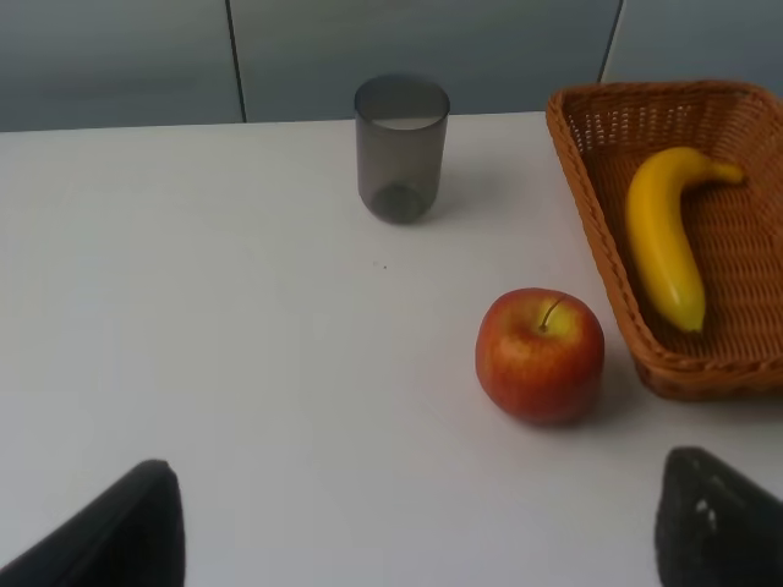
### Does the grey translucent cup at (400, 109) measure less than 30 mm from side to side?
No

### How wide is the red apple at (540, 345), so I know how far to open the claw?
75 mm

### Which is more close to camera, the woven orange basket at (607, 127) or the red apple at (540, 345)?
The red apple

